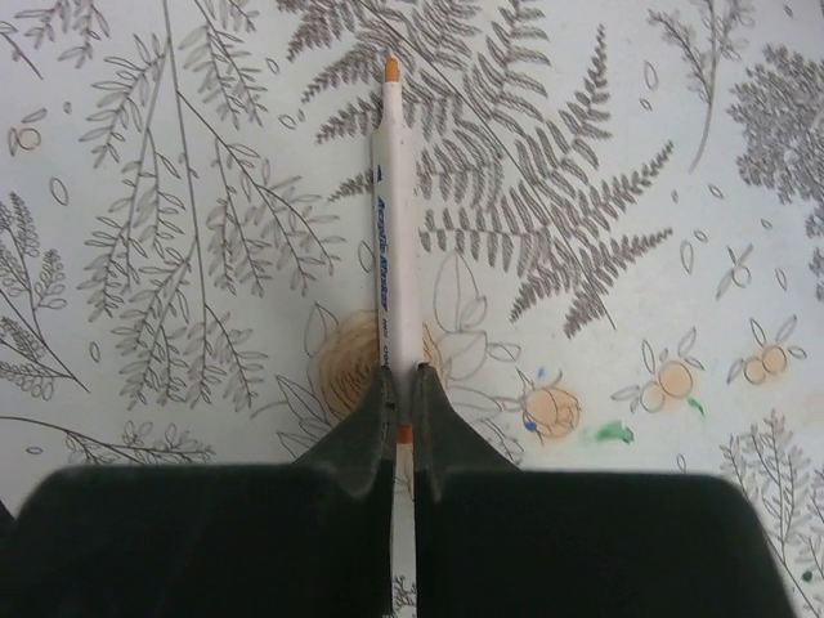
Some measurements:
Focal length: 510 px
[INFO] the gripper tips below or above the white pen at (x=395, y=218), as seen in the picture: below
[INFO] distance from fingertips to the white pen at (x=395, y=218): 4.8 centimeters
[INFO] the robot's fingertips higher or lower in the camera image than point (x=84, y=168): lower
